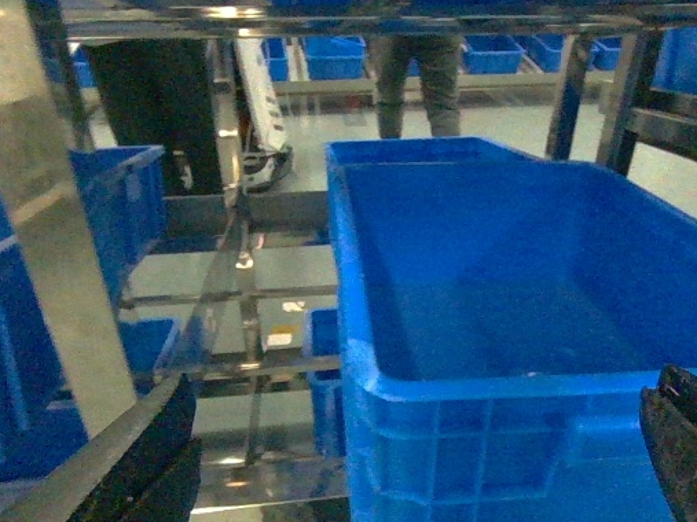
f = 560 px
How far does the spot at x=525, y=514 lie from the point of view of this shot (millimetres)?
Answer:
Close to 307 millimetres.
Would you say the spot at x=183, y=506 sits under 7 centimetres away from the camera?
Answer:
Nope.
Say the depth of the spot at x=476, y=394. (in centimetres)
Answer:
25.9 centimetres from the camera.
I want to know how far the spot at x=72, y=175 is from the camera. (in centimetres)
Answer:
Depth: 27.9 centimetres.
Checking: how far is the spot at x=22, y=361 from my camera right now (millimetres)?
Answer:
About 464 millimetres from the camera.
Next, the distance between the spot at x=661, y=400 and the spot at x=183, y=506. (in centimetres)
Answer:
roughly 8.5 centimetres
